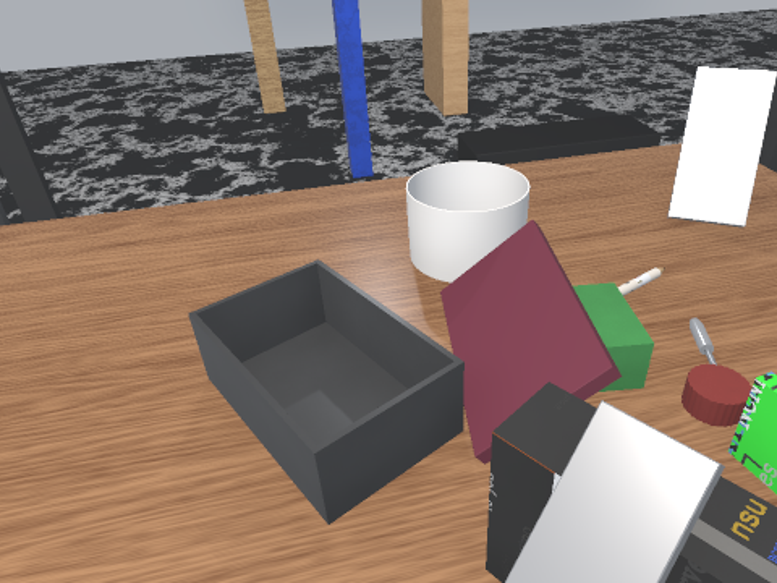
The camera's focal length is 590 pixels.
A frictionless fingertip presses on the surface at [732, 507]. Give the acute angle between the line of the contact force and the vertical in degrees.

0

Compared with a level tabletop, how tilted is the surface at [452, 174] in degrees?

90

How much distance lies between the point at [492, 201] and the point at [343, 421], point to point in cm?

28.3

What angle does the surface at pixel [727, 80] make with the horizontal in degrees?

58

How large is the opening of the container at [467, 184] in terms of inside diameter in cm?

10.4

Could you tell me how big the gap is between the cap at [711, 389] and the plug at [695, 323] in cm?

1.5

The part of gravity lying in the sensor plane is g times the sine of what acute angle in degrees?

56

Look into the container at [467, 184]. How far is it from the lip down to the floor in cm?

6.1

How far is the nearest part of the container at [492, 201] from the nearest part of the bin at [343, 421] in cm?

10.0

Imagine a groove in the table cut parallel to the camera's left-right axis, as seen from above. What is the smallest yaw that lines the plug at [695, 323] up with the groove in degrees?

81

